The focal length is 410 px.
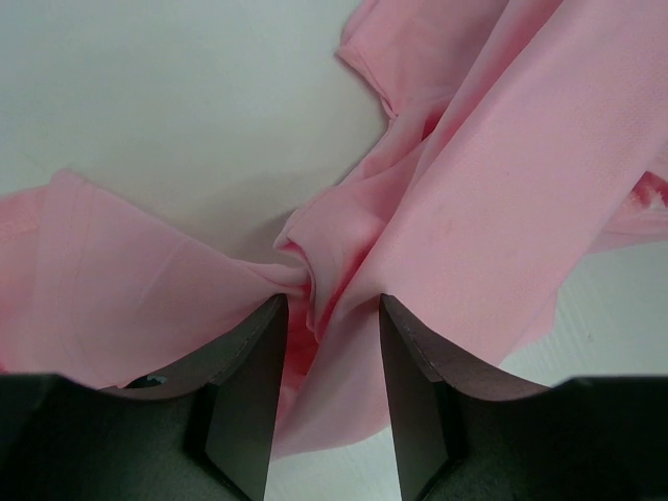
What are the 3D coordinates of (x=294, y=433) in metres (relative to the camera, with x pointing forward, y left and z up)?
(0.159, 0.016, -0.069)

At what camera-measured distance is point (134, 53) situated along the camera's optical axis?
0.634ft

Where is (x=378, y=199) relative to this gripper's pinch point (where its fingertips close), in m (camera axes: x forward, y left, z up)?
(0.034, -0.020, 0.043)

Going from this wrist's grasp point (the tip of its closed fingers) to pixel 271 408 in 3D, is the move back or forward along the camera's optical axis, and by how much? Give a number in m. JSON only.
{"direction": "back", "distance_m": 0.030}

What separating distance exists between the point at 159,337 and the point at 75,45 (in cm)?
14.2

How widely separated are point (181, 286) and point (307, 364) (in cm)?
6.7

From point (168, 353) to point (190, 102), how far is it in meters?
0.119

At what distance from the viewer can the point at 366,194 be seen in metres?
0.185

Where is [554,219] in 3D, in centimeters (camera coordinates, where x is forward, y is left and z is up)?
(16.9, -9.0, 1.6)

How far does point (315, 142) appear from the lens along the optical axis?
0.673 ft

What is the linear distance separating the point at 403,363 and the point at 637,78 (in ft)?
0.513

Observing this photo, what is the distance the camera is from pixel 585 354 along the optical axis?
0.739 feet

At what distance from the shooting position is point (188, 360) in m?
0.088

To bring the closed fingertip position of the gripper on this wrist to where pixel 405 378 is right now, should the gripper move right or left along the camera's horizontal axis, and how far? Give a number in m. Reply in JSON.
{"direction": "right", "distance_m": 0.019}

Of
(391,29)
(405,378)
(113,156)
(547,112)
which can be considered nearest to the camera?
(405,378)

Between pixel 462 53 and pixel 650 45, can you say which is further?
pixel 462 53

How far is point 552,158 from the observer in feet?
0.540

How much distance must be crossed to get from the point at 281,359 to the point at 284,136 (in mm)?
115

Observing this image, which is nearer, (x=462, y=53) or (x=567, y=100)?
(x=567, y=100)

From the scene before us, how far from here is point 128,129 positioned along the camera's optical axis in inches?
7.55

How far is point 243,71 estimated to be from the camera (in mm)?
201

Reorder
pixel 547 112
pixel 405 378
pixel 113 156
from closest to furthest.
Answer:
pixel 405 378
pixel 547 112
pixel 113 156

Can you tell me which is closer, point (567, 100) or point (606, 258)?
point (567, 100)

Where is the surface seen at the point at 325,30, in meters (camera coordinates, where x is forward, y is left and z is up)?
(0.208, 0.006, 0.116)

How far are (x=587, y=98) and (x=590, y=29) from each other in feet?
0.083

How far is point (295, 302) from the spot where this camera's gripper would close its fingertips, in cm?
2.8

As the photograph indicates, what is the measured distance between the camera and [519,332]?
0.174 meters
